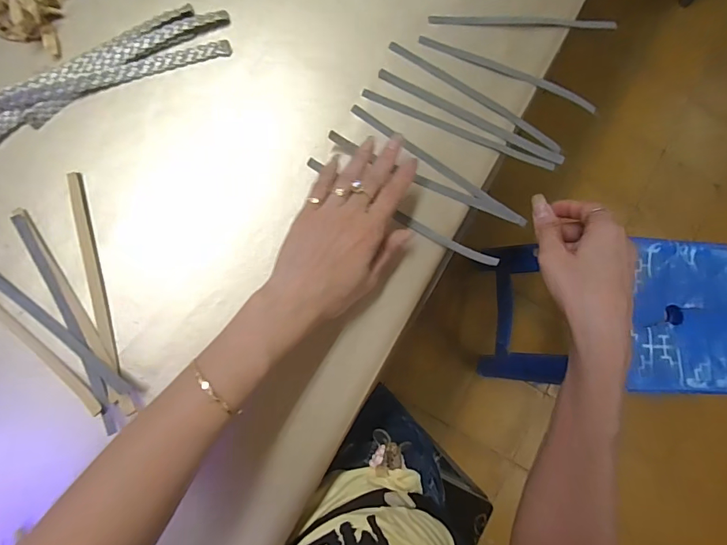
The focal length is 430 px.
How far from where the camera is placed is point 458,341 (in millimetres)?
1113

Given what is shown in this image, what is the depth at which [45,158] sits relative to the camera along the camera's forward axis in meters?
0.36

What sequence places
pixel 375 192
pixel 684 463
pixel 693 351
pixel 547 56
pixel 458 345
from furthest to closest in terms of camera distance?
pixel 684 463 → pixel 458 345 → pixel 693 351 → pixel 547 56 → pixel 375 192

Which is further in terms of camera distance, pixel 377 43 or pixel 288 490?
pixel 377 43

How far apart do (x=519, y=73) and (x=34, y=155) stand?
1.434 feet

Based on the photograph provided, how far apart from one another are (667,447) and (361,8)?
1646mm

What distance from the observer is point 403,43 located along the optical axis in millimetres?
402

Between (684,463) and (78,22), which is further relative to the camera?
(684,463)

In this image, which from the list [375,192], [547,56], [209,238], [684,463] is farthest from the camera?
[684,463]

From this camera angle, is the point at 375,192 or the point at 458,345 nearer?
the point at 375,192

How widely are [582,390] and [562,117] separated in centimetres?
108.4

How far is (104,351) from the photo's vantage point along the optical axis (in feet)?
1.14

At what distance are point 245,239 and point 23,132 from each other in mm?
199

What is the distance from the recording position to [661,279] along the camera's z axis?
2.399 feet

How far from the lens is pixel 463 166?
1.329ft

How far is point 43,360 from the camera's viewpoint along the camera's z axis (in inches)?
13.53

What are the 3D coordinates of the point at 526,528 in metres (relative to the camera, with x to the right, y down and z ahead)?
(0.129, 0.202, 0.340)

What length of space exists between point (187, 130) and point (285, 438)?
0.28 meters

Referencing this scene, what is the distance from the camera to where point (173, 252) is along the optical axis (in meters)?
0.37

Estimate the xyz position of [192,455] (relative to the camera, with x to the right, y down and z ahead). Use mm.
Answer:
(-103, 110, 258)

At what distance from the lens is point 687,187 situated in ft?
4.00

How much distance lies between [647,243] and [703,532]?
3.547 feet

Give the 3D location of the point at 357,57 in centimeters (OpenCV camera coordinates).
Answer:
(-0.5, -19.7, 39.3)
